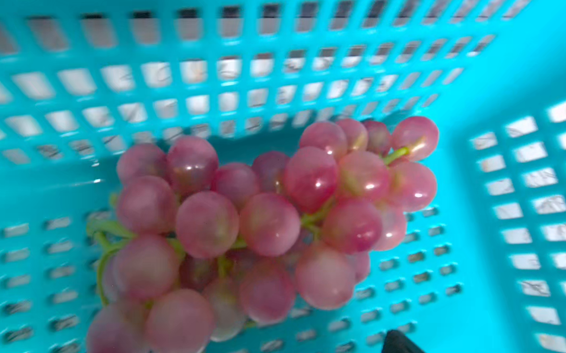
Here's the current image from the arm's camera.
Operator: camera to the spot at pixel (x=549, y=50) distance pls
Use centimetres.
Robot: The depth is 11.0 centimetres.
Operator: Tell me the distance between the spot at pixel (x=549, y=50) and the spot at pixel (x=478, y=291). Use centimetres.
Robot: It's about 10.1 centimetres.
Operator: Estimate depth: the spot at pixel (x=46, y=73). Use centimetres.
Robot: The depth is 7.3 centimetres.
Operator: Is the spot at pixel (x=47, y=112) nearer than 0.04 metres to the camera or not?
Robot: no
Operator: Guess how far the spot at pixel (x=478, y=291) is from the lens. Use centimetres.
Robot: 14.3 centimetres from the camera.
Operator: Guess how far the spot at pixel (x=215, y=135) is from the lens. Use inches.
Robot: Close to 4.8 inches.
